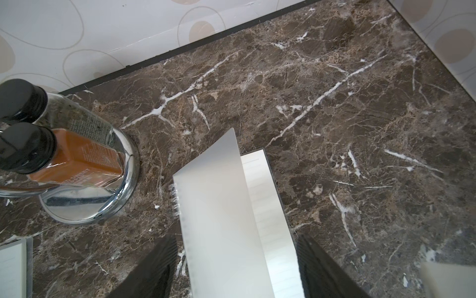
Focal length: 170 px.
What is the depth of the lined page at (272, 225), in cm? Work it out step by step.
Physical size ≈ 4.3 cm
Edges: (257, 230), (286, 222)
Size in the image = √((286 − 257)² + (230 − 222)²) = 30 px
Depth = focal length × physical size / size in the image = 170 × 4.3 / 30 = 24.4 cm
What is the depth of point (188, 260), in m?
0.231
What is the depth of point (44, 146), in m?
0.149
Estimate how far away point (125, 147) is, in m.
0.258
